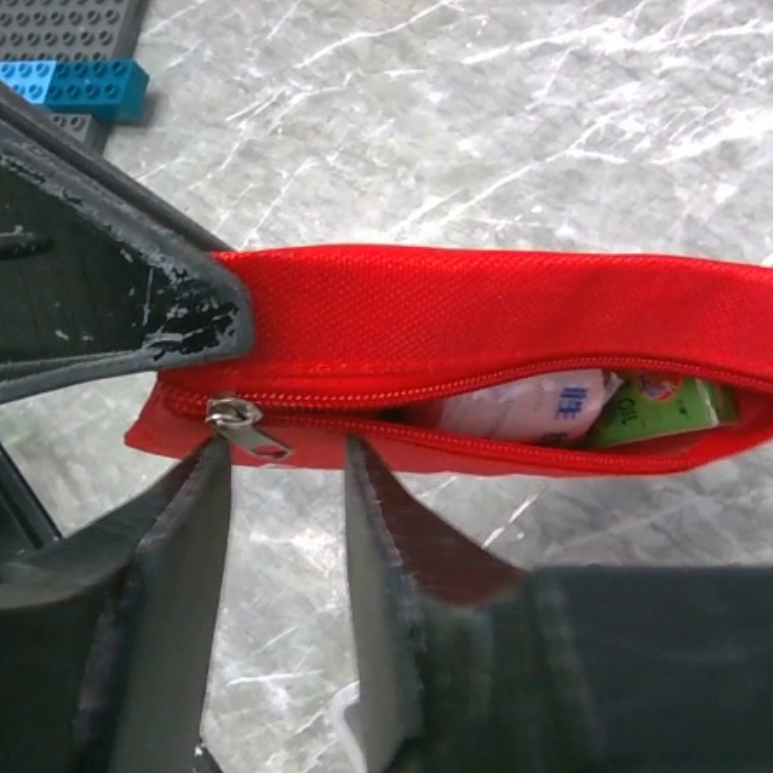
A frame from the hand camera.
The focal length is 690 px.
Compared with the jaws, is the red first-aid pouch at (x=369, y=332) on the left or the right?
right
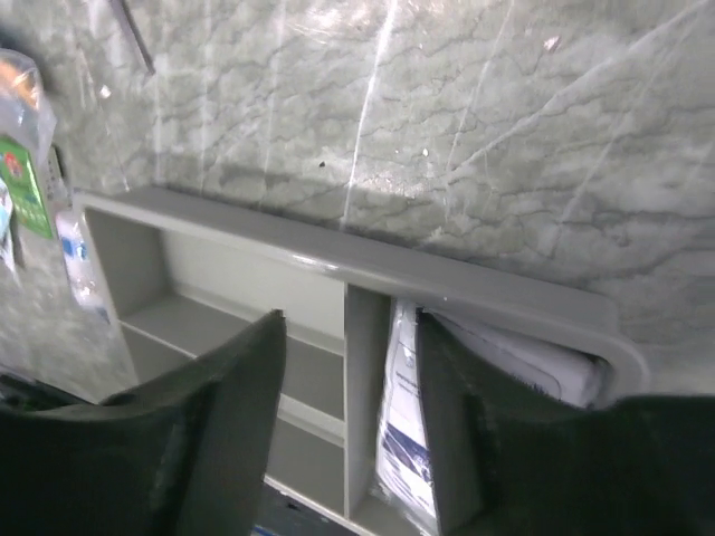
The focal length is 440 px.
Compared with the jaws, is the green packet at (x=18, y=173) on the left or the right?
left
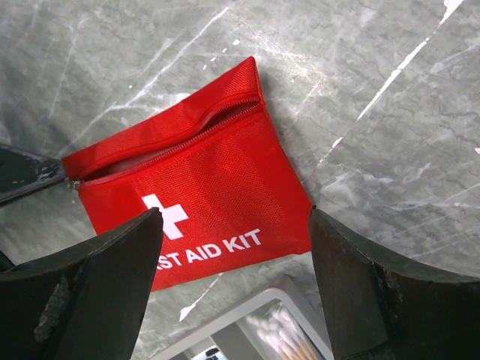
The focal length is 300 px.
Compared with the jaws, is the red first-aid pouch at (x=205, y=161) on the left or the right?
left
